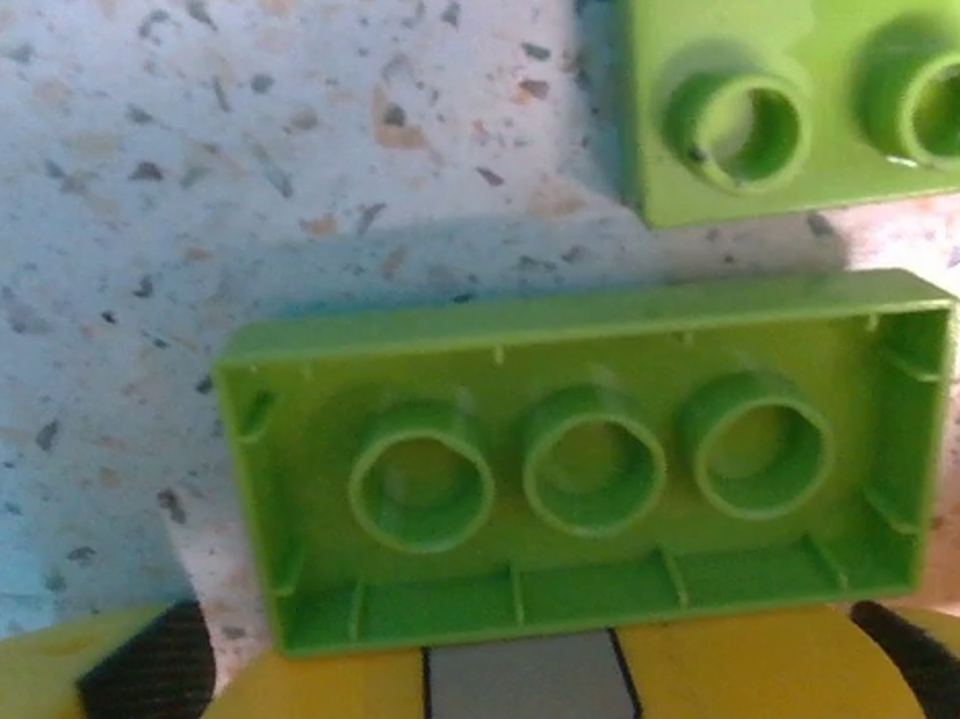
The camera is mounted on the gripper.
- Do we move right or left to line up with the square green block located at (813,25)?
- With the gripper as reference, the square green block located at (813,25) sits to the right.
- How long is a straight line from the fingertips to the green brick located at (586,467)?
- Distance from the claw tips to the green brick located at (586,467) is estimated at 2.9 centimeters.
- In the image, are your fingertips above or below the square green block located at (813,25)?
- In the image, the fingertips are below the square green block located at (813,25).
